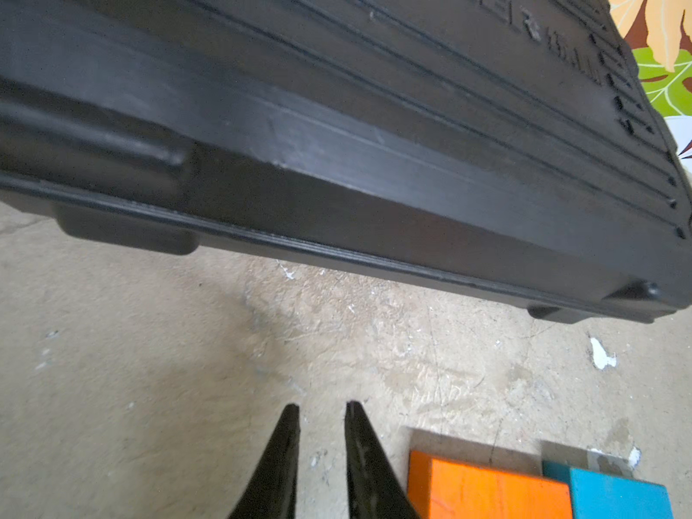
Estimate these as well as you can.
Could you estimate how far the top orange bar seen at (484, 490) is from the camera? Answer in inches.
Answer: ~5in
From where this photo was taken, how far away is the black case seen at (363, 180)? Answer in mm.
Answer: ~79mm
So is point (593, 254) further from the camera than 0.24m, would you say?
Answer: nope
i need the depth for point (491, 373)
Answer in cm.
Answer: ~18cm
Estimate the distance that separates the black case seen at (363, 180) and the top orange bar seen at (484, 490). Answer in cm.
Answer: ~14cm
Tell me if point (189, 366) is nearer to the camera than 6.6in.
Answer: yep
